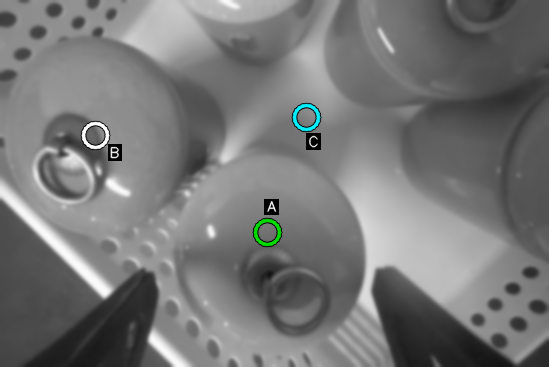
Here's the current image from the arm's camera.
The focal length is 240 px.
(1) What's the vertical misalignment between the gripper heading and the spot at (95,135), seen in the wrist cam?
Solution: 2.1 in up
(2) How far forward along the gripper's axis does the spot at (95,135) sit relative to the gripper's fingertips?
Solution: Approx. 0.7 in
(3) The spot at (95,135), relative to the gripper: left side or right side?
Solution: Left
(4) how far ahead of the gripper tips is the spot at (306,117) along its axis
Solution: Approx. 4.2 in
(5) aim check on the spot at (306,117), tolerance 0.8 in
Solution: No
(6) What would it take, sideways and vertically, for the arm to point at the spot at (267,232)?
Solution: 0.1 in to the right; 0.9 in up
